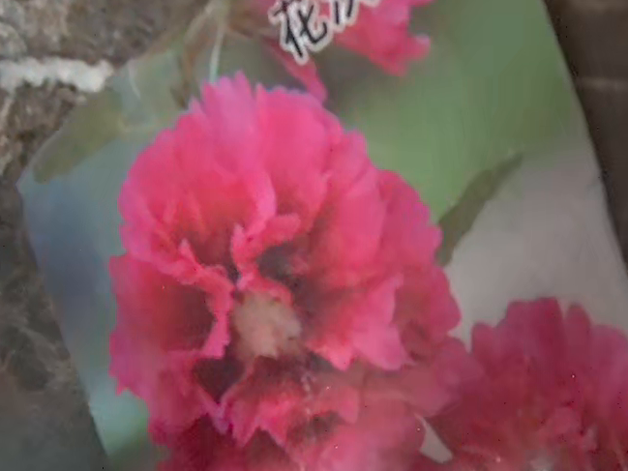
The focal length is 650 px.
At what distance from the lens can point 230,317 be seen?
0.122m

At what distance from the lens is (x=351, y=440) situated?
10.5 centimetres

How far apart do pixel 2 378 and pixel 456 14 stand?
5.81 inches

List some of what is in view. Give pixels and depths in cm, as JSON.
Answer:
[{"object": "magenta packet", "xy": [339, 338], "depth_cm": 10.5}]

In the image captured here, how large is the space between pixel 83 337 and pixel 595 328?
11.4 centimetres

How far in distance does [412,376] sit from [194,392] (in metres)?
0.053

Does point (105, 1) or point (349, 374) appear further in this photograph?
point (105, 1)

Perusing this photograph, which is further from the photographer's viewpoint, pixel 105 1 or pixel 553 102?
pixel 105 1

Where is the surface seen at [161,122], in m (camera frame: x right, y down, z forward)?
(-0.026, -0.018, 0.132)

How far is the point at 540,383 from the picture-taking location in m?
0.084

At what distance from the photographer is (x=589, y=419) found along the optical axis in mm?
80

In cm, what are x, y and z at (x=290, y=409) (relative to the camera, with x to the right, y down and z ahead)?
(-0.3, 2.9, 11.4)

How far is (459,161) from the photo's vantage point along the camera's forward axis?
0.091 meters

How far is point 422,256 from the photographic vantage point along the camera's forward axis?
3.71 inches

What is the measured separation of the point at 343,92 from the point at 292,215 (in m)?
0.020

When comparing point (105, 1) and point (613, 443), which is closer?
point (613, 443)

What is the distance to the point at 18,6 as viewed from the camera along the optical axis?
0.158 m

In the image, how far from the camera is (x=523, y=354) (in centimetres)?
8.5
